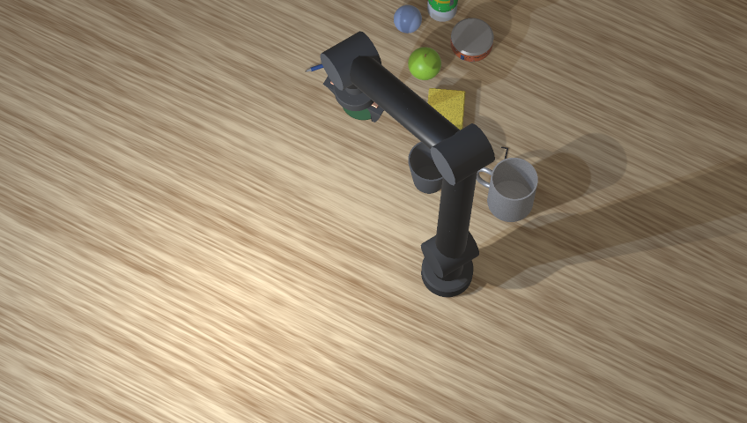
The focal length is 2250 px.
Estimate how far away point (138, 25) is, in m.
4.515
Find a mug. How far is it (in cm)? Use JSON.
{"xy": [510, 189], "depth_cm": 438.5}
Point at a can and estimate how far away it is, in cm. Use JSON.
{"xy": [471, 40], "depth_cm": 447.7}
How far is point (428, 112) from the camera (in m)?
3.843
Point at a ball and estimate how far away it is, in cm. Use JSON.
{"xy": [407, 18], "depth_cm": 447.2}
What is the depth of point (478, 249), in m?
4.188
